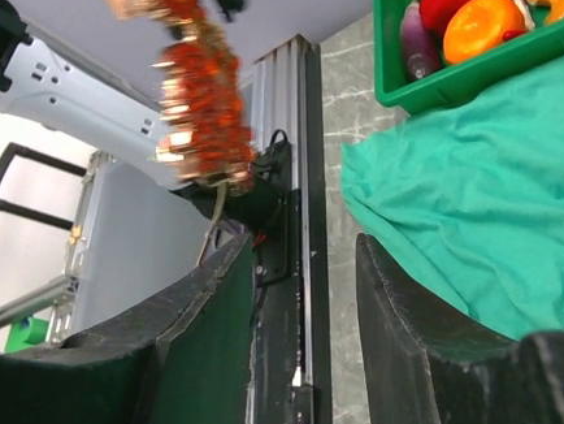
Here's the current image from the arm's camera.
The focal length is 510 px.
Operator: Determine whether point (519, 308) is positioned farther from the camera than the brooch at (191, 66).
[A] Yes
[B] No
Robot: [A]
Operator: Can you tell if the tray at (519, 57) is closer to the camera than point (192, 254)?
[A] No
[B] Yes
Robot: [B]
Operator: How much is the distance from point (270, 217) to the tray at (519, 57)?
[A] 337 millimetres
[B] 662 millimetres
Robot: [A]
